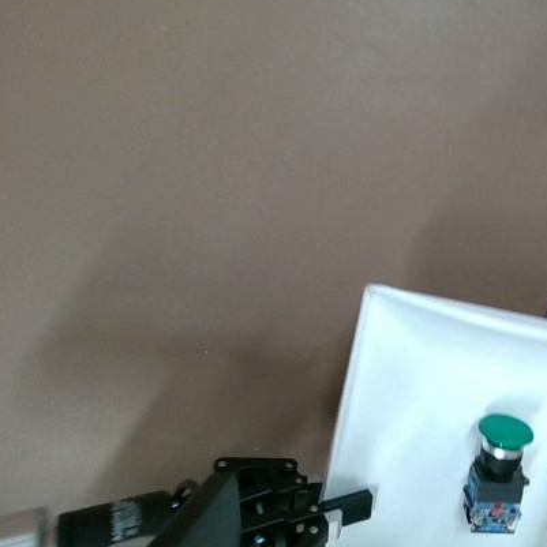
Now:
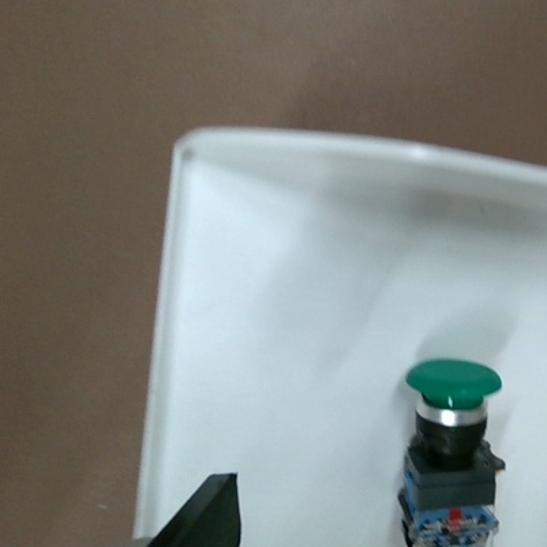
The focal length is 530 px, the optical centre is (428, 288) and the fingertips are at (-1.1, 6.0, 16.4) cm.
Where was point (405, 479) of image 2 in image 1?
[469, 481]
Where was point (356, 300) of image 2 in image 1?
[455, 381]
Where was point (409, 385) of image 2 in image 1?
[479, 431]
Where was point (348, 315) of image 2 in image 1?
[449, 390]
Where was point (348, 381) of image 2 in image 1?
[442, 421]
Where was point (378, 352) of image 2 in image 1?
[461, 407]
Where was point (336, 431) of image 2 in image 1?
[431, 448]
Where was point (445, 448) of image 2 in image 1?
[496, 469]
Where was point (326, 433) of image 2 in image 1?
[425, 448]
